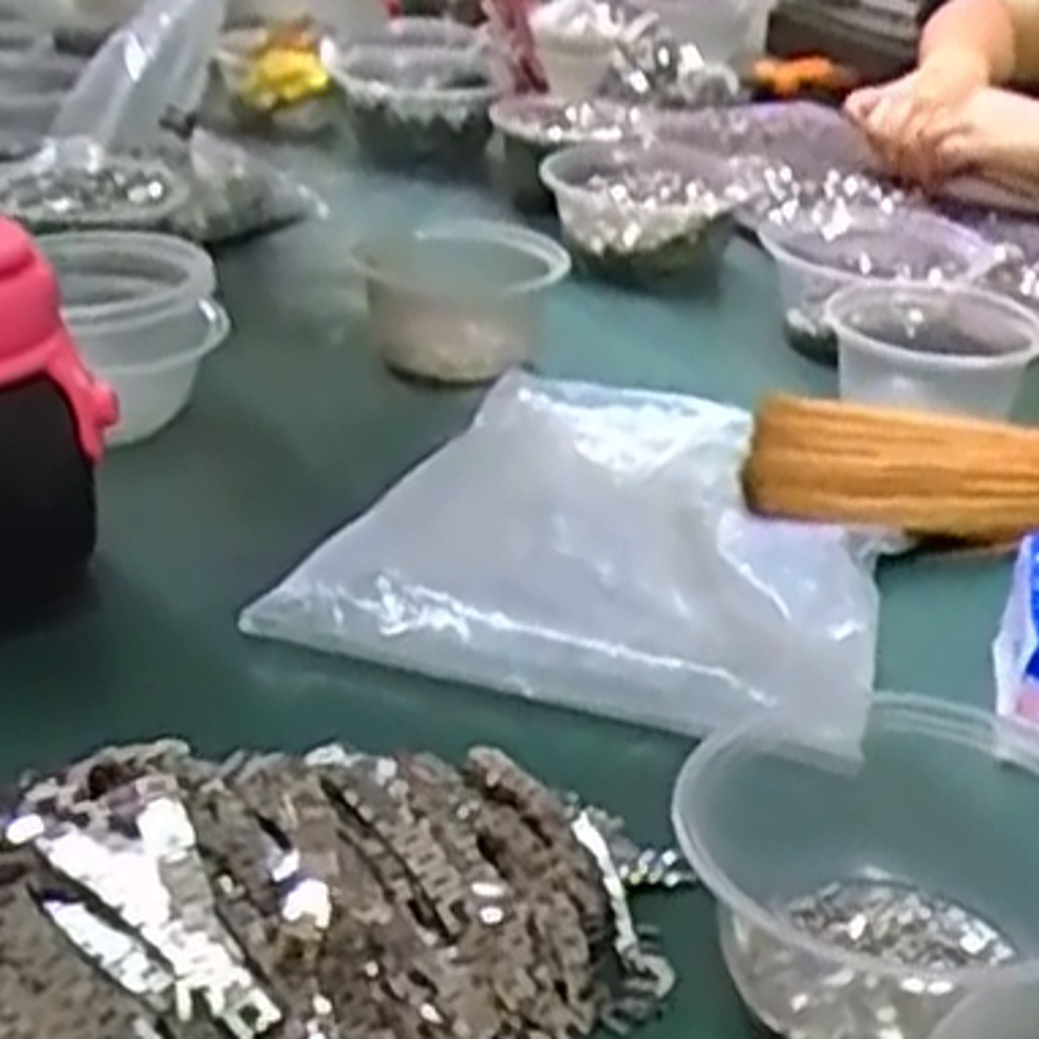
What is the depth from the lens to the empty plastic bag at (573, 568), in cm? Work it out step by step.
Edge pixels: (238, 614), (858, 754)
True size parallel to the image plane: about 27.4 cm
Size in the image = sqrt((858 - 238)^2 + (754 - 614)^2) = 636 px
Focal length: about 1730 px
Depth = focal length * true size / size in the image = 1730 * 27.4 / 636 = 74.5 cm
